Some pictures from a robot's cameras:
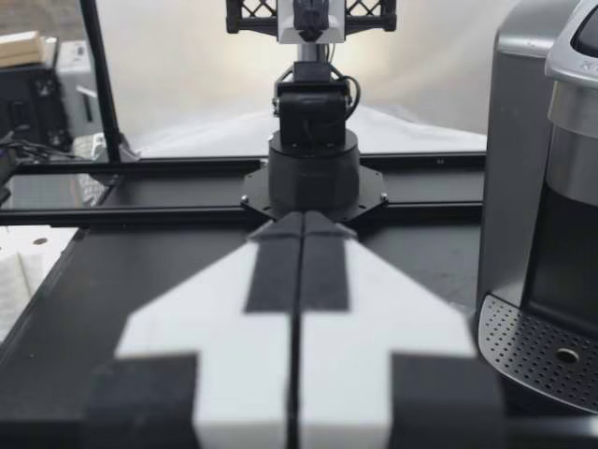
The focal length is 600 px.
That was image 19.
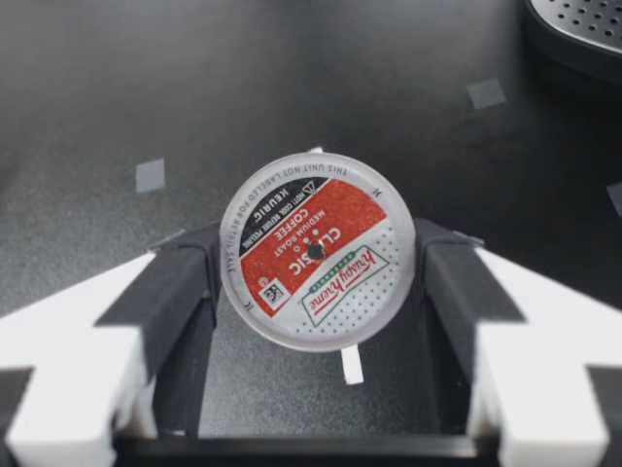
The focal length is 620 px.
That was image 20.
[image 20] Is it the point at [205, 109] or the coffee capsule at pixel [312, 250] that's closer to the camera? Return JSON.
{"value": "coffee capsule at pixel [312, 250]"}
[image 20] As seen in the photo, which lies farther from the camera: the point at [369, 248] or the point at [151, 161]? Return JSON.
{"value": "point at [151, 161]"}
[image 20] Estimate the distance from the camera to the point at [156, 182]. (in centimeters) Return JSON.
{"value_cm": 39.5}
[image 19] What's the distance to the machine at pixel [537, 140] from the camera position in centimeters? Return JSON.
{"value_cm": 49.1}
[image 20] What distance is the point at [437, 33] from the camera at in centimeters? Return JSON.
{"value_cm": 40.7}
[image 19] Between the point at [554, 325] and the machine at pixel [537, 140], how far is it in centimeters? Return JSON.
{"value_cm": 18.1}
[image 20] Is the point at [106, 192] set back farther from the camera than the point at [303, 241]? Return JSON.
{"value": true}
